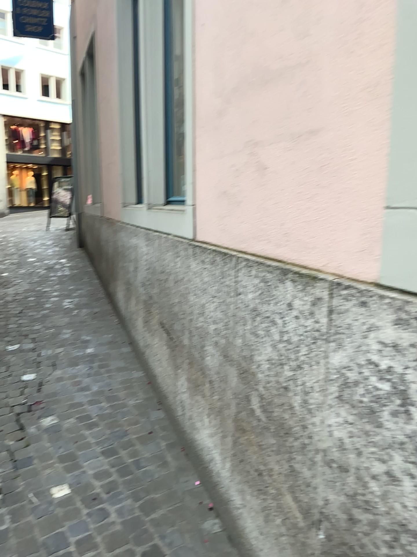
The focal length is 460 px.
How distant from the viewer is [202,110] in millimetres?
2084

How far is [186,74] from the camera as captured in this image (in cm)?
238

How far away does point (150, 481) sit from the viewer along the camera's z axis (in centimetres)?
228

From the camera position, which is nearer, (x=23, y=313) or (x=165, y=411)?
(x=165, y=411)

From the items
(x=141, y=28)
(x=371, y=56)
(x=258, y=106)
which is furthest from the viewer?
(x=141, y=28)

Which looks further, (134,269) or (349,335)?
(134,269)

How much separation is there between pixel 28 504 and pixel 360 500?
168cm

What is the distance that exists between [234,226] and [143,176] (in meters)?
2.23

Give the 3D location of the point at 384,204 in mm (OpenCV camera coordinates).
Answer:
(388, -149, 1015)

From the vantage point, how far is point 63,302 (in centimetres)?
499

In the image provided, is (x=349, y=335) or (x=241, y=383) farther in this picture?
(x=241, y=383)

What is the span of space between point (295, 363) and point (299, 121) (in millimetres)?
702

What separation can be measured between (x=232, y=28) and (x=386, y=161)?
1.05 meters

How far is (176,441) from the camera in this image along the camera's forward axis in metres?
2.56

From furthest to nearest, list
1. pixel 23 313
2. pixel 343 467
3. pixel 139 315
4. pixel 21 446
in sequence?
1. pixel 23 313
2. pixel 139 315
3. pixel 21 446
4. pixel 343 467

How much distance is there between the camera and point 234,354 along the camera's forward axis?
178 cm

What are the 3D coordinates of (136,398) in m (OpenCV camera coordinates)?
(-0.47, 0.84, 3.10)

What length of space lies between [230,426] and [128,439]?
100 centimetres

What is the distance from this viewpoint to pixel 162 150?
333 cm

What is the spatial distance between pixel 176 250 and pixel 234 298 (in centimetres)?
77

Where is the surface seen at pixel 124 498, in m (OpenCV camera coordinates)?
(-0.39, 1.06, 2.17)

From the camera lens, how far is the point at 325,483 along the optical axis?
123cm

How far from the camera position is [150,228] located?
9.73 feet
